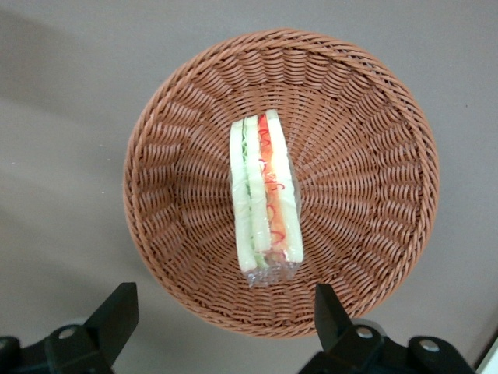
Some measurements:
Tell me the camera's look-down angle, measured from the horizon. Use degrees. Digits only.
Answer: 79
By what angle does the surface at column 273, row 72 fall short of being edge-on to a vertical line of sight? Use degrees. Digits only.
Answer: 25
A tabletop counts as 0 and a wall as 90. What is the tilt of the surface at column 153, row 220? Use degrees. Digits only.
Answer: 62
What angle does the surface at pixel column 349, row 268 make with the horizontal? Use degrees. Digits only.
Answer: 59
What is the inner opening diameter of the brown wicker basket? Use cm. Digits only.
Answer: 27.3
